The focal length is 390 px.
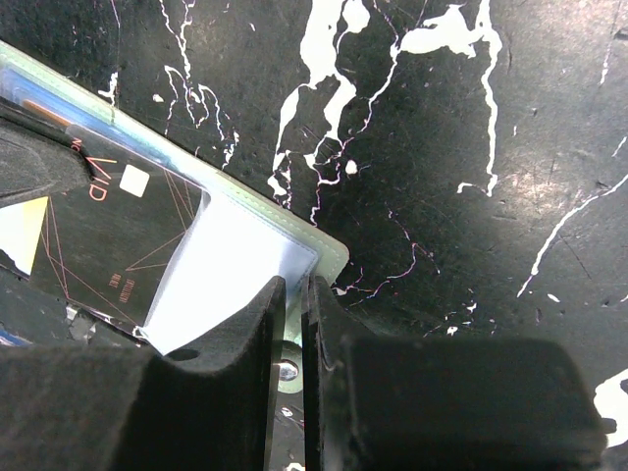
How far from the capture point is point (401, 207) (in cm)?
12.7

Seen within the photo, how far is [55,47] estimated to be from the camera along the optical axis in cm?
13.6

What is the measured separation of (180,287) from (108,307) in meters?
0.046

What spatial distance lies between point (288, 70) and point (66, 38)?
0.083 metres

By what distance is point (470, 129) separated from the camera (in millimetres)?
109

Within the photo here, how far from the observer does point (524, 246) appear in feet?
0.397

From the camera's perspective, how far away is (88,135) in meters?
0.137

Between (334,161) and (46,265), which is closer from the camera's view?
(334,161)

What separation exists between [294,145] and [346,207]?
0.027m

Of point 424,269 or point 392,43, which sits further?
point 424,269

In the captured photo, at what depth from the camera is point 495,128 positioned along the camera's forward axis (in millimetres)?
107

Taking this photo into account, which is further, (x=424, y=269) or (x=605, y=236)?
(x=424, y=269)

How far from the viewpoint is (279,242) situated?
14.5 cm

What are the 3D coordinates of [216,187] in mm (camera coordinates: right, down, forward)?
(-36, -19, 142)

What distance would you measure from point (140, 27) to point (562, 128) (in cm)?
13.0

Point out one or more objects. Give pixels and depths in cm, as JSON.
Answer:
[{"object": "dark credit card", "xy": [108, 240], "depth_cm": 15.9}]

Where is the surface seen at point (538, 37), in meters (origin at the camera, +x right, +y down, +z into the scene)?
(0.055, -0.049, 0.094)

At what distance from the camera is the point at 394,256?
13.7cm
